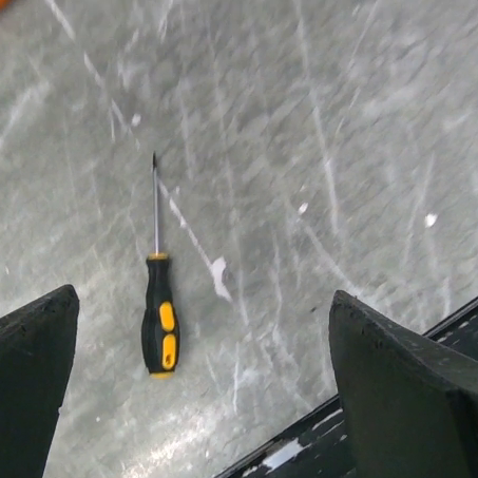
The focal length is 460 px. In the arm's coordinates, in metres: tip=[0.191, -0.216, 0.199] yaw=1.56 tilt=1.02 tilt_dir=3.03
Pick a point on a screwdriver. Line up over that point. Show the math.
Screwdriver: pixel (158, 325)
Going straight down, the gripper lands at: (174, 299)
Error right in the image ~ -0.011 m
Error up in the image ~ -0.017 m
Image right, in the arm's axes = (cos(yaw), sin(yaw)) = (cos(1.56), sin(1.56)) = (0.011, 1.000)
Image up, in the arm's axes = (-sin(yaw), cos(yaw)) = (-1.000, 0.011)
Move = error right * image right + error up * image up = -0.011 * (0.011, 1.000) + (-0.017) * (-1.000, 0.011) = (0.017, -0.011) m
Goal = tip + move = (0.191, -0.216) + (0.017, -0.011) = (0.208, -0.227) m
Length of the move = sqrt(0.017**2 + (-0.011)**2) = 0.02025 m
Lined up already (within 0.02 m)? 0.02025 >= 0.02, so no
